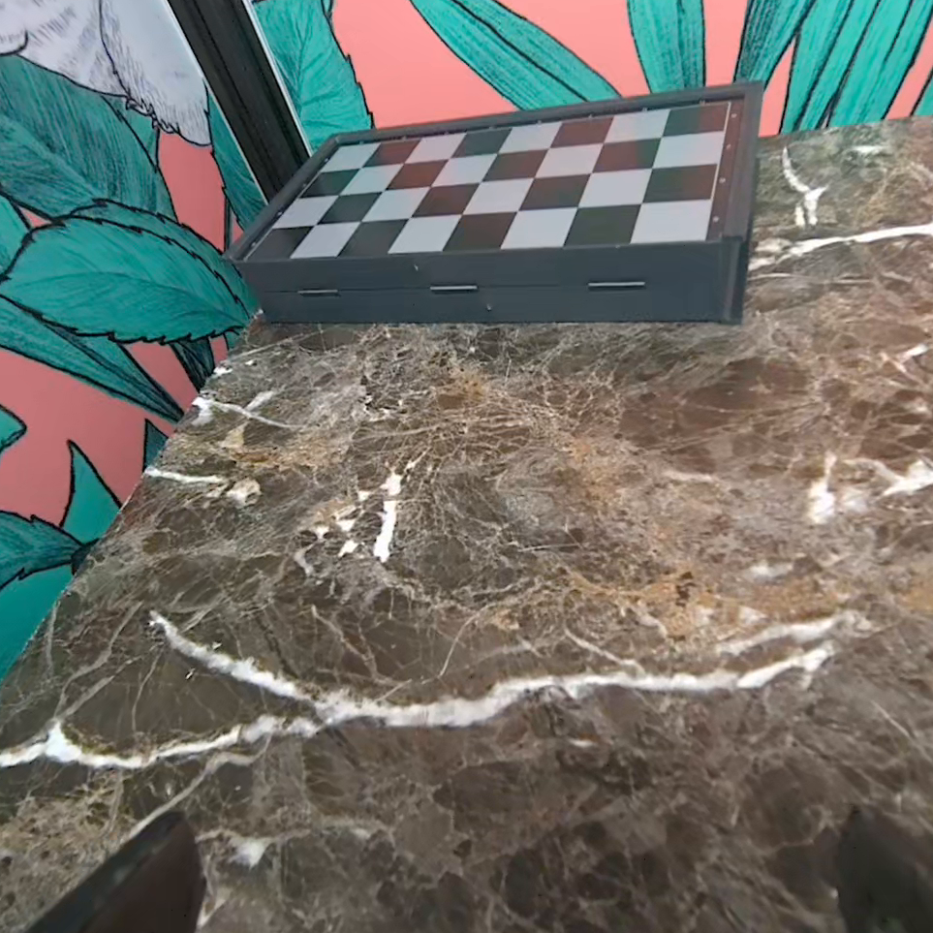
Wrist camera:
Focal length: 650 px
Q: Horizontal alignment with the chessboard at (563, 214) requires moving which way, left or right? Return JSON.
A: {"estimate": "right"}
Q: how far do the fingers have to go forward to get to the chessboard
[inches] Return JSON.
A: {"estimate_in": 9.3}
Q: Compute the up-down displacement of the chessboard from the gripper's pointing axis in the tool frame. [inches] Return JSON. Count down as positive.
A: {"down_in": -2.1}
